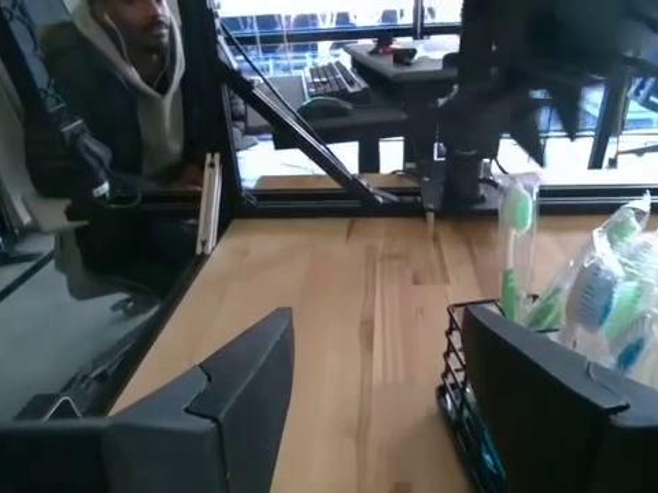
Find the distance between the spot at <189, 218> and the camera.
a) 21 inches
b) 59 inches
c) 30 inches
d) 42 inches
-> c
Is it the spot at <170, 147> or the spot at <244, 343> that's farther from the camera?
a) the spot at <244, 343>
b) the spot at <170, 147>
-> b
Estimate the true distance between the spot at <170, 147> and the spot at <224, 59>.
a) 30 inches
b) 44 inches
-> a
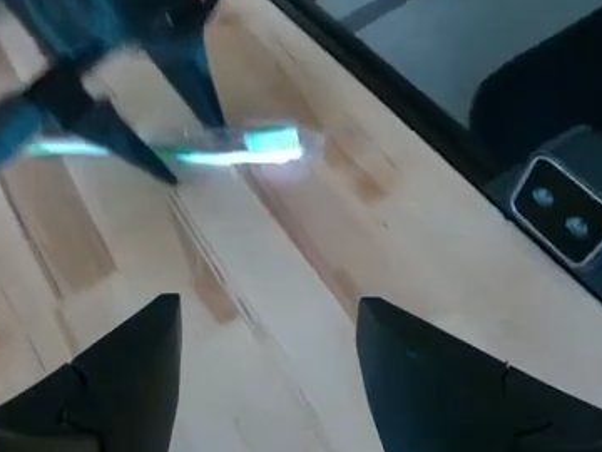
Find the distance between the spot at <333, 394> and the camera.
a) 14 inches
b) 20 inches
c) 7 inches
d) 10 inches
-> d
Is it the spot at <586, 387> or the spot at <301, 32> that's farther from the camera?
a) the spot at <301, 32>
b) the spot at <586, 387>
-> a
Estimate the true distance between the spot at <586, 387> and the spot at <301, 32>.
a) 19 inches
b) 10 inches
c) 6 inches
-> b
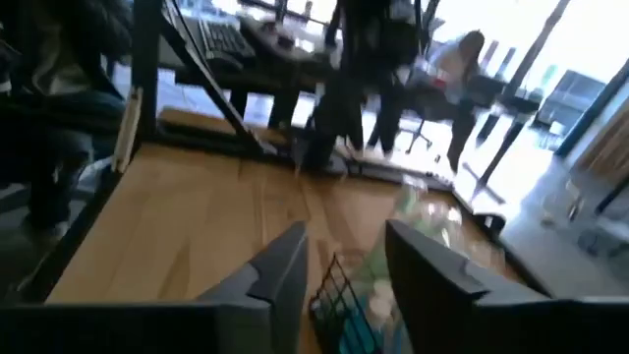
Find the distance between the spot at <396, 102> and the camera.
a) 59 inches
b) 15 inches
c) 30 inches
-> b
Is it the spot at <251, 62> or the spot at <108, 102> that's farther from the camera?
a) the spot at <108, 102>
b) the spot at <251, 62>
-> b
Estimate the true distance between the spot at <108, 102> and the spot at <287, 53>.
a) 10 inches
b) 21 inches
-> b
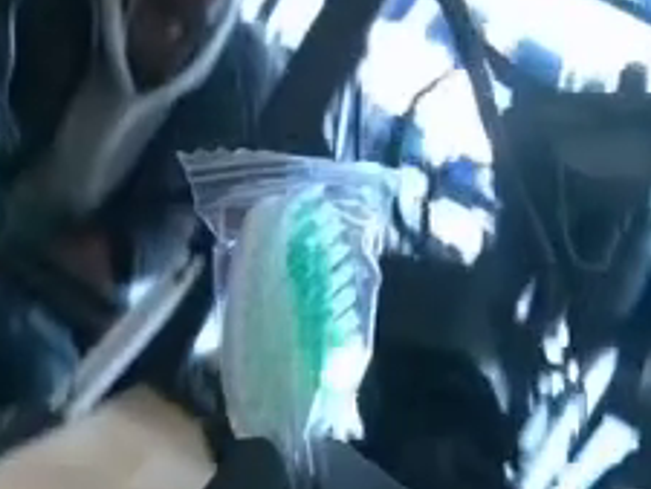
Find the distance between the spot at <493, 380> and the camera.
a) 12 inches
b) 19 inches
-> a
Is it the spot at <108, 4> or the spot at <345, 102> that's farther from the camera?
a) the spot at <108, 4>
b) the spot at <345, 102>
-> a
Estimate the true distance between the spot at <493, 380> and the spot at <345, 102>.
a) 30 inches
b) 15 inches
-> b
